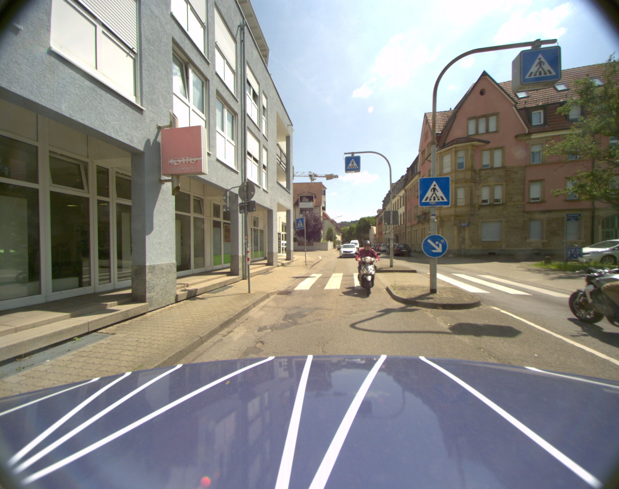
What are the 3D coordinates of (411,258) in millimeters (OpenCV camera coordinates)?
(7645, 899, 16566)

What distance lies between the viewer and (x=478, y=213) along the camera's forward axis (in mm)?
20519

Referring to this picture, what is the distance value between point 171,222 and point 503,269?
13308 millimetres

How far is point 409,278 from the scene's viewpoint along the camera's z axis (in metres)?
7.80

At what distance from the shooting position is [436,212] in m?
22.1

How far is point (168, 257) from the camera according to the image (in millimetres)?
5148

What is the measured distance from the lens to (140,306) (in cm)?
446

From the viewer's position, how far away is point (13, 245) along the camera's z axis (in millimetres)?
4125

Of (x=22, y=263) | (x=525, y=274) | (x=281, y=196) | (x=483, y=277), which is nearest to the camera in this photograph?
(x=22, y=263)

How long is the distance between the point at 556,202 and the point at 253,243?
84.3ft

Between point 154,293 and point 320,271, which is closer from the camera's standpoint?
point 154,293

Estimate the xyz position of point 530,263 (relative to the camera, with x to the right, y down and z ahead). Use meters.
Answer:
(11.80, 0.89, 11.65)

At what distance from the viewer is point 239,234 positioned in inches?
335

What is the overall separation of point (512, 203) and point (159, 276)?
2669 centimetres

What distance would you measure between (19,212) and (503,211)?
28.2 metres

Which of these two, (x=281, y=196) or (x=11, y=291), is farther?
(x=281, y=196)

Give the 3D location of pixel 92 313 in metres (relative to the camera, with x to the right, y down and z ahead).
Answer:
(-4.05, 1.23, 4.03)

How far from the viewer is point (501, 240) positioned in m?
20.0

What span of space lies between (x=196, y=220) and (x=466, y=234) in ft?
75.3

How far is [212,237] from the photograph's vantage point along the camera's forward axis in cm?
940

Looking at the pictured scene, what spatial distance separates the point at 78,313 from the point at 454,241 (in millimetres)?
25139

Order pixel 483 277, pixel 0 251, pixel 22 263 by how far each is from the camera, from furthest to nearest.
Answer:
1. pixel 483 277
2. pixel 22 263
3. pixel 0 251
